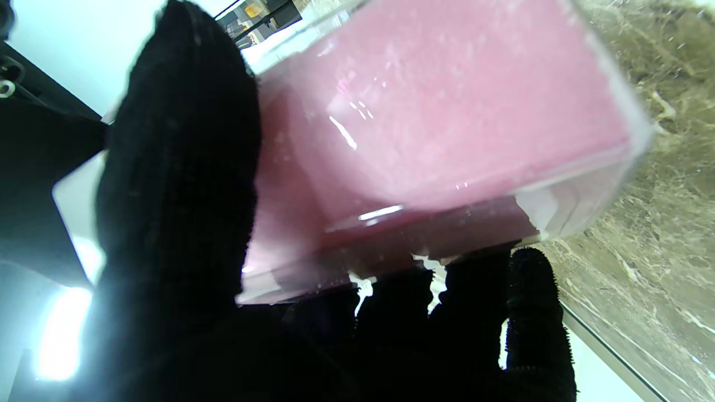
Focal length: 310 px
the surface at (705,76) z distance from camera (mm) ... 112
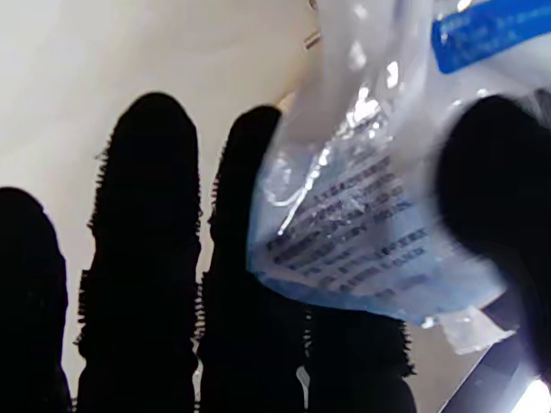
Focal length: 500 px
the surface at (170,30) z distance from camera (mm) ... 644
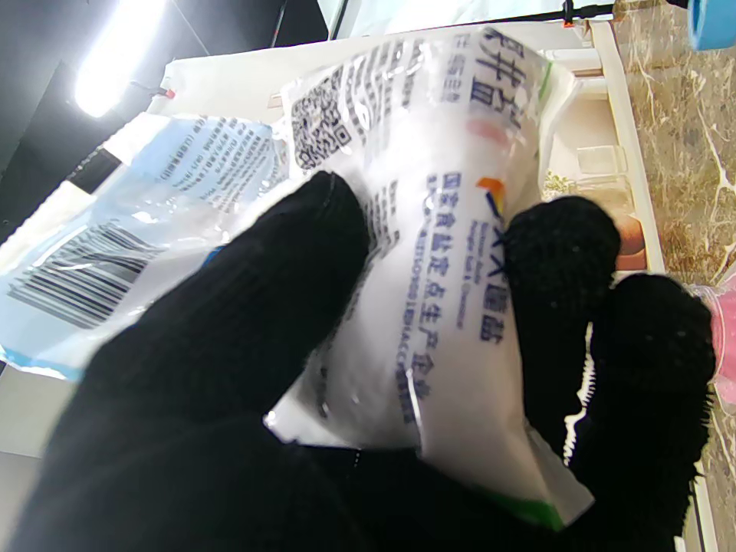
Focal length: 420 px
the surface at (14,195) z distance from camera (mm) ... 2237
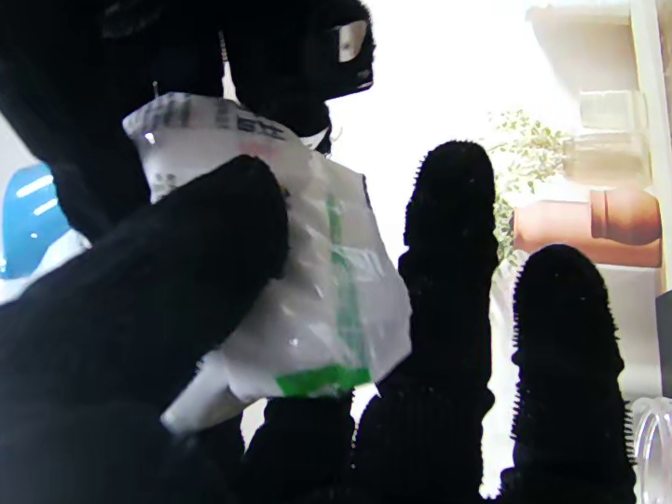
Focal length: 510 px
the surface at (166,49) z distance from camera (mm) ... 138
